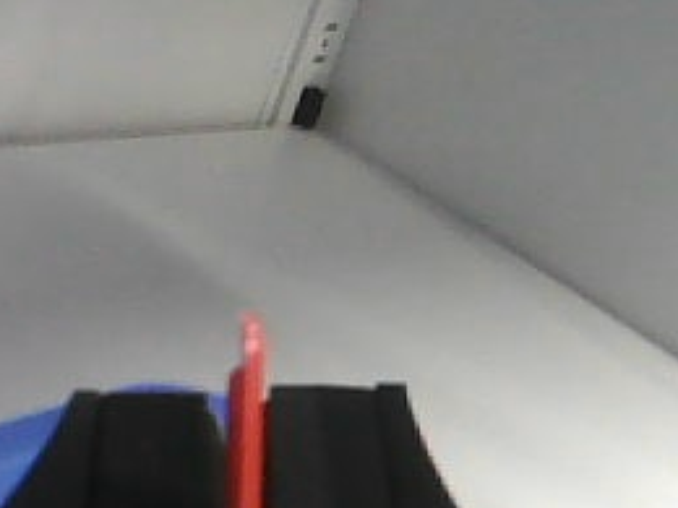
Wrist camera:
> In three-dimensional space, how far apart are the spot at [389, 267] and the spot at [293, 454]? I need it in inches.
About 19.3 in.
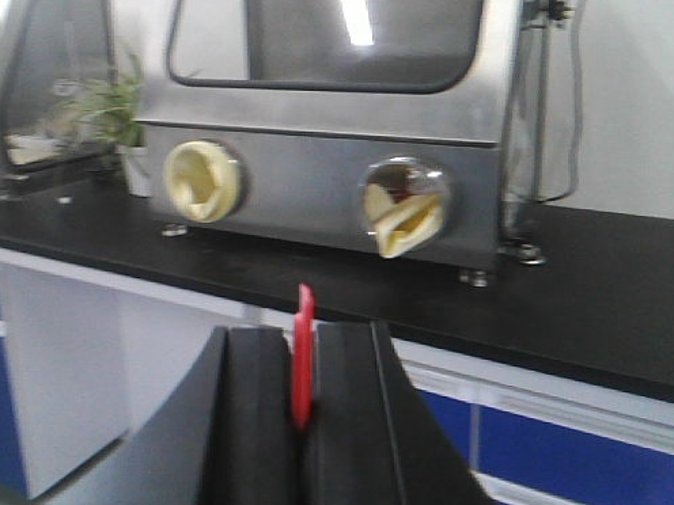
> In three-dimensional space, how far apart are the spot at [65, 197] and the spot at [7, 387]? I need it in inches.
About 17.5 in.
